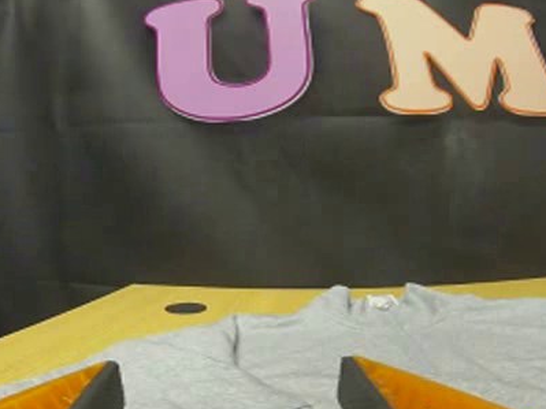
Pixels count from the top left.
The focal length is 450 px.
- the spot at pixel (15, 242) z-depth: 0.691 m
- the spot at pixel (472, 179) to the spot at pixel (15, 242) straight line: 0.814 m
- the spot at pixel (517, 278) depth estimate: 0.665 m
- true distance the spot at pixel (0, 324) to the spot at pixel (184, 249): 0.405 m
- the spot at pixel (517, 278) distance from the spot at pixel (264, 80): 0.575 m
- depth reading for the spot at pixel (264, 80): 0.682 m
